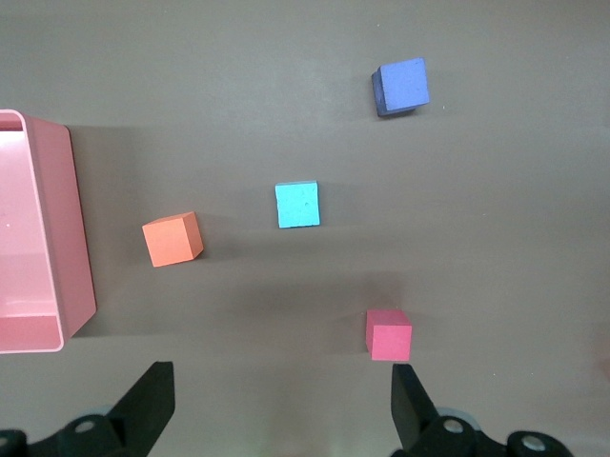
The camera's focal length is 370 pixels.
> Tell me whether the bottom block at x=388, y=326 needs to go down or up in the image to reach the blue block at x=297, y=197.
up
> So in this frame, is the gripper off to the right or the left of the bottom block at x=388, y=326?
left
